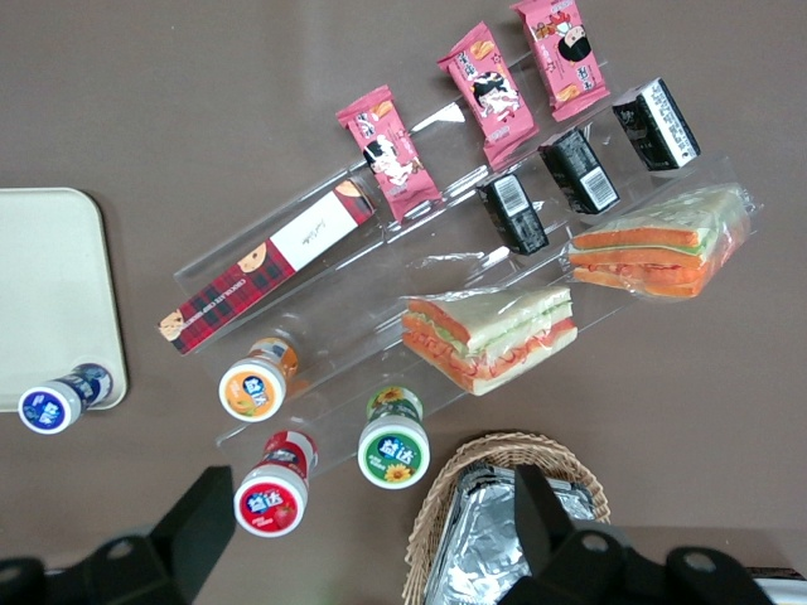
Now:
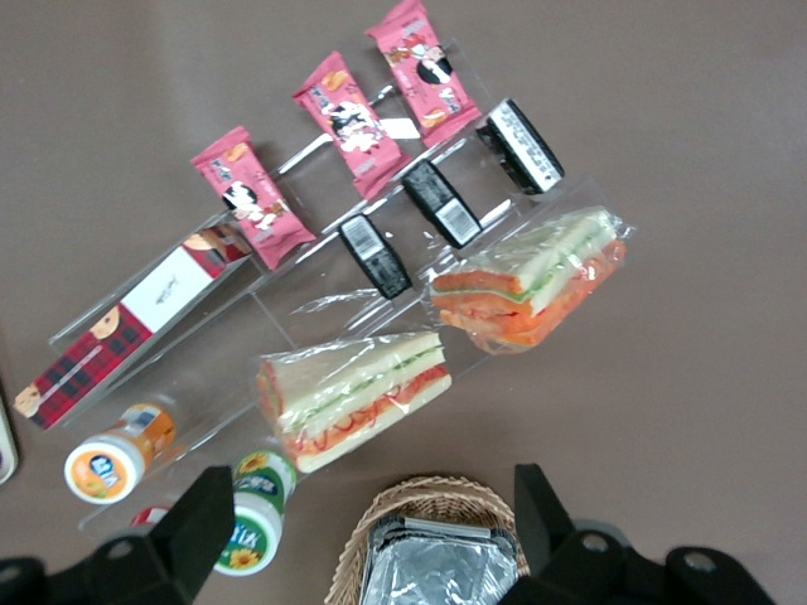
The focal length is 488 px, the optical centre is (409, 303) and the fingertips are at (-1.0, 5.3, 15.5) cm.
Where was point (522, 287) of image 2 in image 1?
[698, 241]
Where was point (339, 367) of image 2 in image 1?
[504, 306]
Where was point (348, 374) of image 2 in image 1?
[514, 313]
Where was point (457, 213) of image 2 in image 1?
[598, 180]
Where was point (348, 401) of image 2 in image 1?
[512, 336]
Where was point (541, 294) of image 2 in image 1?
[705, 251]
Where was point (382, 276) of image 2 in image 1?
[524, 233]
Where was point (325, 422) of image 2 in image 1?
[497, 352]
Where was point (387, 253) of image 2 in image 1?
[531, 212]
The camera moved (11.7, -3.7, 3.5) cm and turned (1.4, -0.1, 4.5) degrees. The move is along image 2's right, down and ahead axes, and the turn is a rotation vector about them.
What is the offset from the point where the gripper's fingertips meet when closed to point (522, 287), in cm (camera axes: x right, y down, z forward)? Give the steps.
Same point in image 1: (698, 241)
Lens distortion: small
Without the rotation = (698, 241) rotated by (-1.4, 0.1, -4.5) degrees = (693, 231)
Shift in x = 693 - 522 = 171 px
Pixels from centre = 693 - 409 = 284 px
Depth = (focal length * move right - pixels from centre * move ahead) / shift = (488 * 11.7 - 284 * 3.5) / 171 = (5709.6 - 994) / 171 = 4715.6 / 171 = 27.6 cm
Right of the camera = (x - centre x) * depth / focal length = (522 - 409) * 27.6 / 488 = 6.4 cm
Down from the camera = (y - centre y) * depth / focal length = (287 - 303) * 27.6 / 488 = -0.9 cm
Offset = (right, down, depth) - fingertips = (6.4, -0.9, 27.6) - (-1.0, 5.3, 15.5) = (7.4, -6.2, 12.1) cm
Between the fingers? no
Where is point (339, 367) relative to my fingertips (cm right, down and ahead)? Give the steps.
Same point in image 1: (504, 306)
Lens distortion: small
Without the rotation = (504, 306) rotated by (-1.4, 0.1, -4.5) degrees = (505, 310)
Shift in x = 505 - 339 = 166 px
Pixels from centre = 505 - 409 = 96 px
Depth = (focal length * move right - pixels from centre * move ahead) / shift = (488 * 11.7 - 96 * 3.5) / 166 = (5709.6 - 336) / 166 = 5373.6 / 166 = 32.4 cm
Right of the camera = (x - centre x) * depth / focal length = (339 - 409) * 32.4 / 488 = -4.6 cm
Down from the camera = (y - centre y) * depth / focal length = (367 - 303) * 32.4 / 488 = 4.2 cm
Offset = (right, down, depth) - fingertips = (-4.6, 4.2, 32.4) - (-1.0, 5.3, 15.5) = (-3.6, -1.1, 16.9) cm
Between the fingers? no
